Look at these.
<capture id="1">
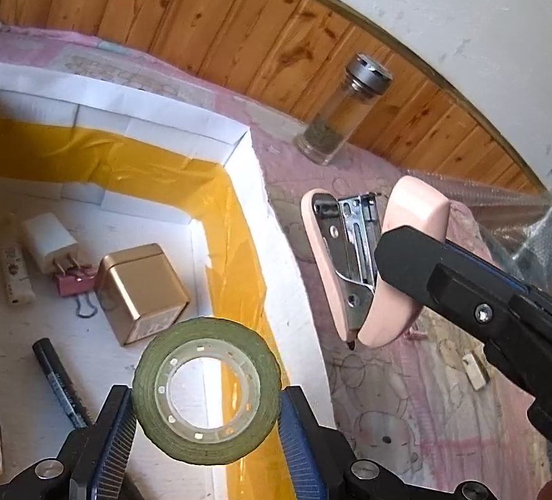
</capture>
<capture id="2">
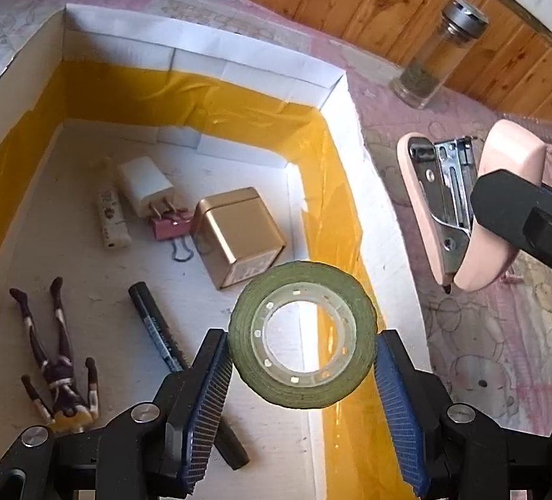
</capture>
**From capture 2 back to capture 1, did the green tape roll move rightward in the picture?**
no

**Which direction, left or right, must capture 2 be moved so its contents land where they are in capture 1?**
left

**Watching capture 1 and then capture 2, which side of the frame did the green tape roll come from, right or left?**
left

